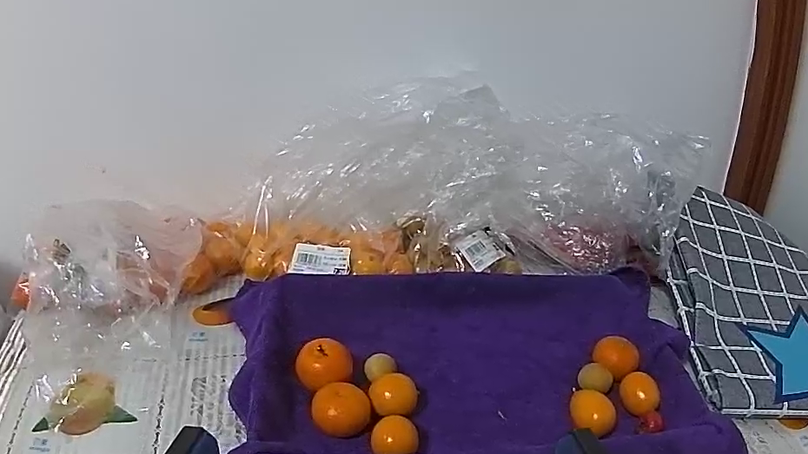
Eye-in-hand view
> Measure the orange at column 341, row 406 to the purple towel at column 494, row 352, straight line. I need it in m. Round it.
I get 0.16 metres.
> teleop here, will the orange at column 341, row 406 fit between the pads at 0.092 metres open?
Yep
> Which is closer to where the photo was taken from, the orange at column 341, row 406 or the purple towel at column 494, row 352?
The orange is in front.
